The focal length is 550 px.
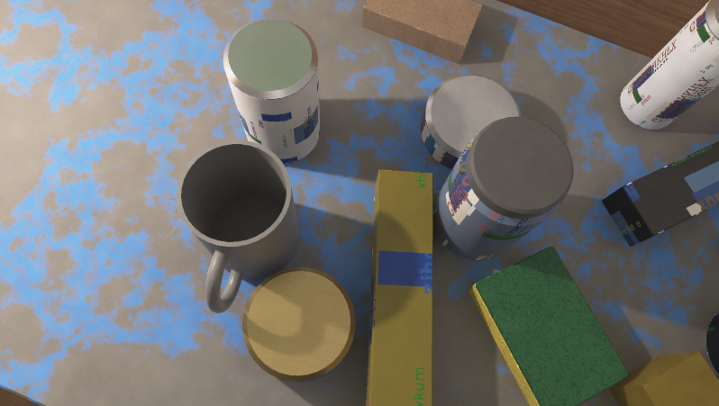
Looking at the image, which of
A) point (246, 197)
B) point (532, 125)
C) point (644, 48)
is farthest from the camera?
point (644, 48)

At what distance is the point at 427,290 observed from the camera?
416 mm

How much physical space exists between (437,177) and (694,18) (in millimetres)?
233

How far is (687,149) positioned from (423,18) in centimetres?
27.5

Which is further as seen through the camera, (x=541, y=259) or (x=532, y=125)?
(x=541, y=259)

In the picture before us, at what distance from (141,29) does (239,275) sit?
0.885ft

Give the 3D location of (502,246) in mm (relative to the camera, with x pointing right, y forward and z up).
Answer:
(109, 418, -33)

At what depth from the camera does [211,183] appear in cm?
40.9

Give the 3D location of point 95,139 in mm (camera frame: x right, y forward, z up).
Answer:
(-234, 485, 56)

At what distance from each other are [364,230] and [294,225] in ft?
0.272

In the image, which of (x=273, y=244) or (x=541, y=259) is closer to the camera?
(x=273, y=244)

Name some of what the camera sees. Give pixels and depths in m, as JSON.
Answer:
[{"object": "can", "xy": [298, 324], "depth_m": 0.409}, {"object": "jar", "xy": [502, 187], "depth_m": 0.351}, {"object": "sponge", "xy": [548, 334], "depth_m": 0.422}]

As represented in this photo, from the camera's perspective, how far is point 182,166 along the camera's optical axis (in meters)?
0.482

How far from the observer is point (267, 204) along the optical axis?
47.0 cm

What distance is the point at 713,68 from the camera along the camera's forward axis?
419 mm

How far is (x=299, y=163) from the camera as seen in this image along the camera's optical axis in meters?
0.489

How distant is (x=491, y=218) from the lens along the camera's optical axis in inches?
14.36

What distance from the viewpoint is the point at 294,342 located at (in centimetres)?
40.5
